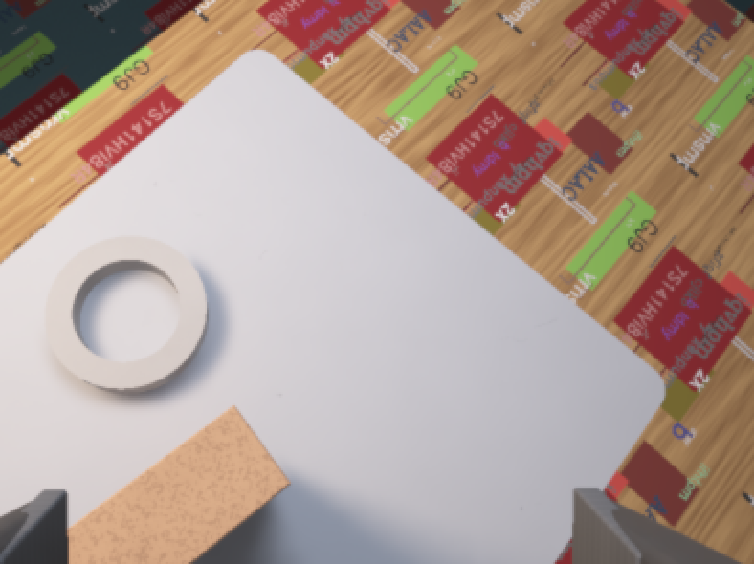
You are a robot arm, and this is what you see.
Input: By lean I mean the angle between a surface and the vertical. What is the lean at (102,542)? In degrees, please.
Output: Around 90 deg
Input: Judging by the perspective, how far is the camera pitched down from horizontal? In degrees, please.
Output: Around 70 deg
